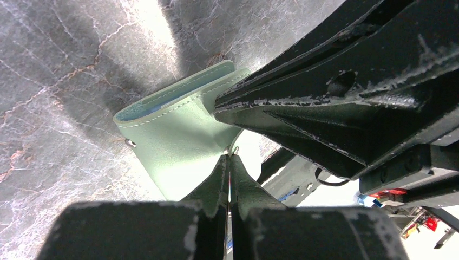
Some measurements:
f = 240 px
Prompt: How far is the card holder near x=173, y=135 from where the fingertips are?
A. 4.0 cm B. 2.5 cm
Response: A. 4.0 cm

